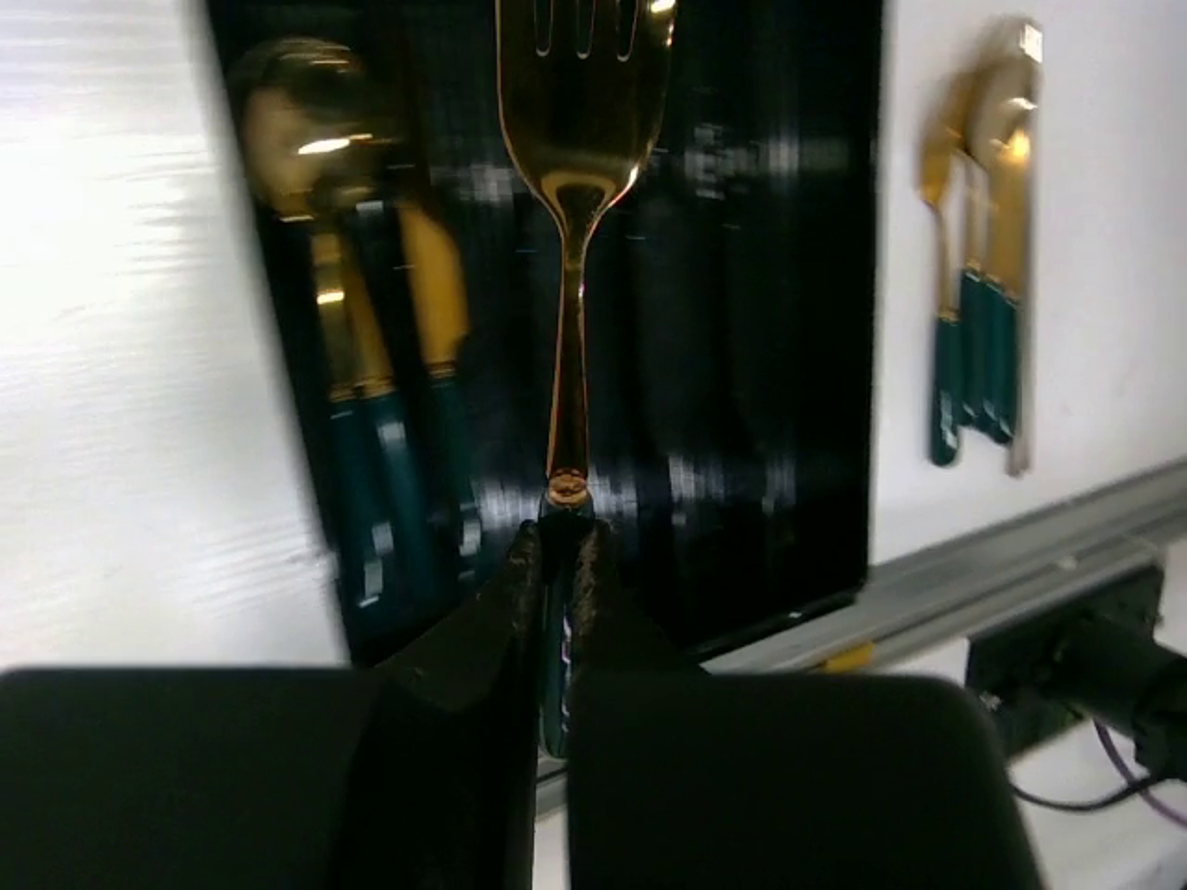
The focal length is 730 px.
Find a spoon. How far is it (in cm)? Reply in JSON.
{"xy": [319, 134], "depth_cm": 20.1}
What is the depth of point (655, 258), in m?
0.28
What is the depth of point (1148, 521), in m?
0.51
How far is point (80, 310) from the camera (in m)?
0.21
